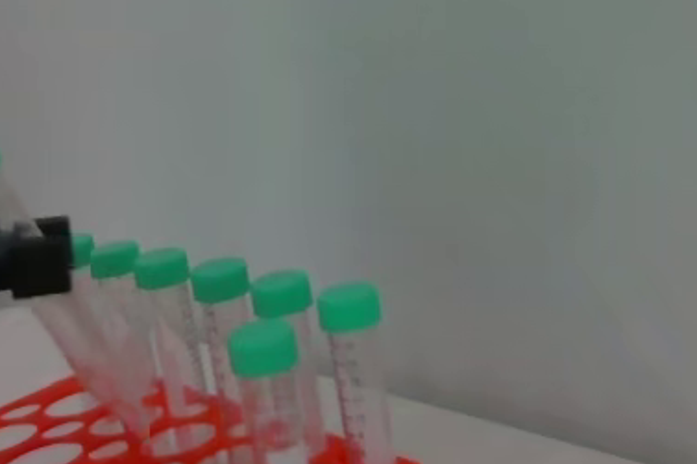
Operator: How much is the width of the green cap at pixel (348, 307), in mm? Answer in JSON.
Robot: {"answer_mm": 21}
